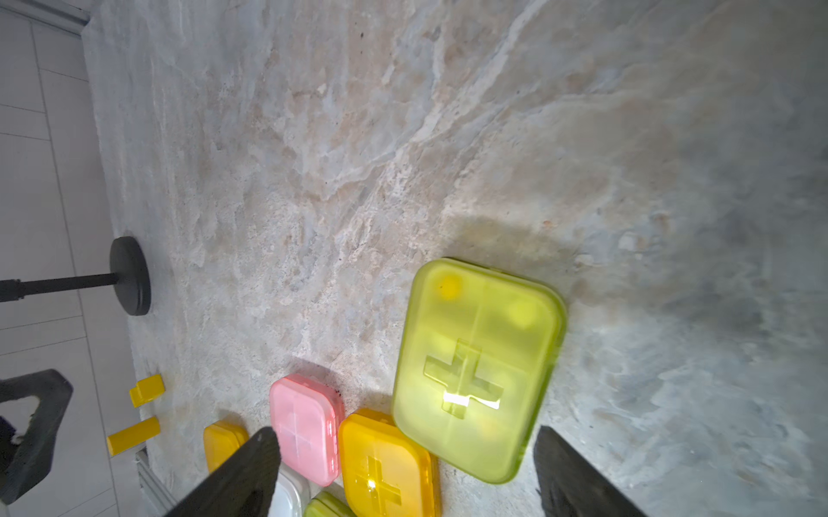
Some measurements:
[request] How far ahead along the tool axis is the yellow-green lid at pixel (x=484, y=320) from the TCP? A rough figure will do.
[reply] about 5 centimetres
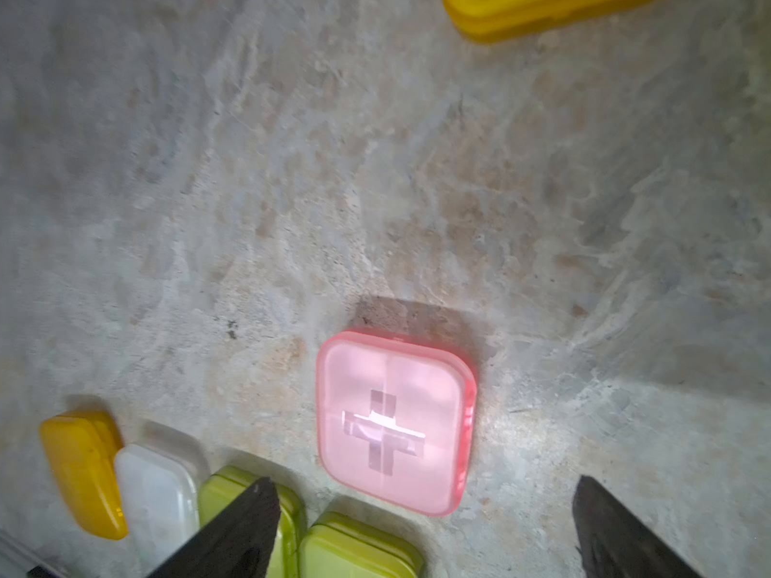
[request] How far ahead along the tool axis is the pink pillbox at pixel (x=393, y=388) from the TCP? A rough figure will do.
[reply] about 5 centimetres
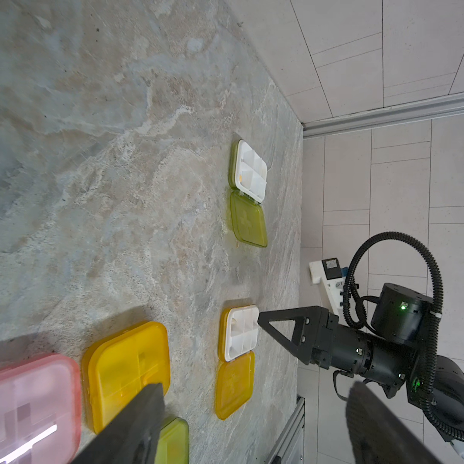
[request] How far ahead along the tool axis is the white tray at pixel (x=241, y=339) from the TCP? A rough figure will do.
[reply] about 23 centimetres
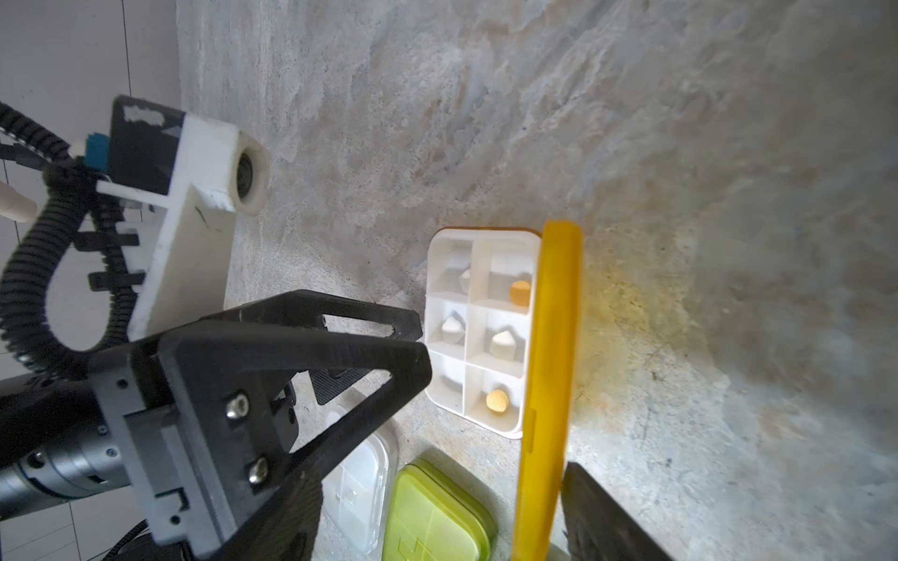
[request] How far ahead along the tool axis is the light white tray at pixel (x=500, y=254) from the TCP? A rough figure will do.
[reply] about 10 centimetres
